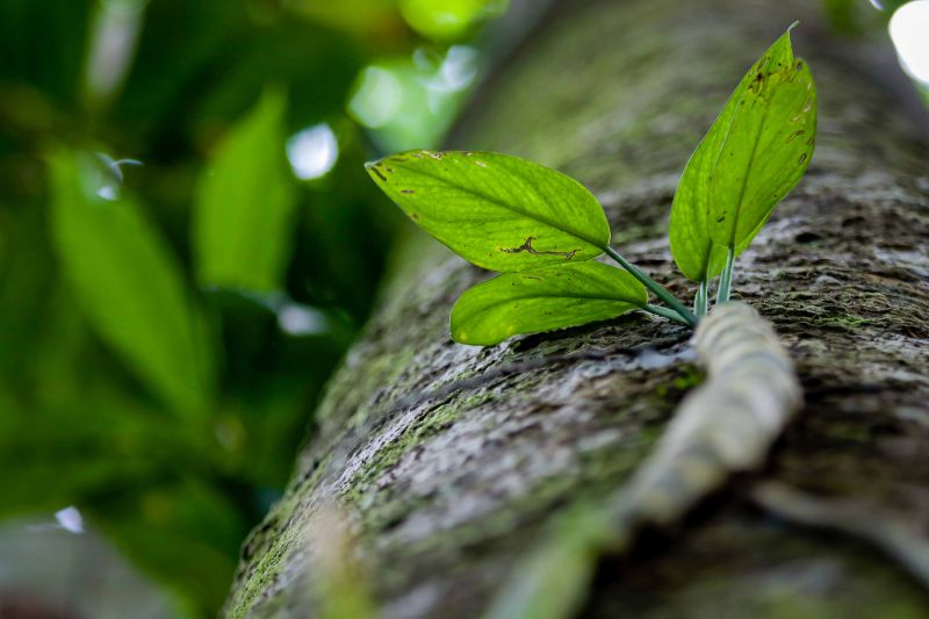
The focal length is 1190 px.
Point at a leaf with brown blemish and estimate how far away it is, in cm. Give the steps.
Location: (744, 163)
Edge pixels: (686, 274), (789, 30)
Span in the image = √((789 − 686)² + (274 − 30)²) = 265 px
Physical span ≈ 5.4 cm
Distance from the camera = focal length × physical span / span in the image = 1190 × 5.4 / 265 = 24.2 cm
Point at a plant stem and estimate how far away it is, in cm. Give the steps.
Location: (653, 287)
Edge pixels: (603, 247), (696, 322)
Span in the image = √((696 − 603)² + (322 − 247)²) = 119 px
Physical span ≈ 2.5 cm
Distance from the camera = focal length × physical span / span in the image = 1190 × 2.5 / 119 = 25.0 cm
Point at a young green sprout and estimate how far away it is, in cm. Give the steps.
Location: (578, 229)
Edge pixels: (463, 257), (812, 149)
Span in the image = √((812 − 463)² + (257 − 149)²) = 365 px
Physical span ≈ 7.7 cm
Distance from the camera = focal length × physical span / span in the image = 1190 × 7.7 / 365 = 25.1 cm
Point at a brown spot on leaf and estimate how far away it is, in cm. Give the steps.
Location: (535, 251)
Edge pixels: (501, 247), (578, 251)
Span in the image = √((578 − 501)² + (251 − 247)²) = 77 px
Physical span ≈ 1.7 cm
Distance from the camera = focal length × physical span / span in the image = 1190 × 1.7 / 77 = 26.3 cm
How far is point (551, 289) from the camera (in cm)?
25.5
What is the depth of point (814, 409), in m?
0.21
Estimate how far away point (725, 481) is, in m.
0.18
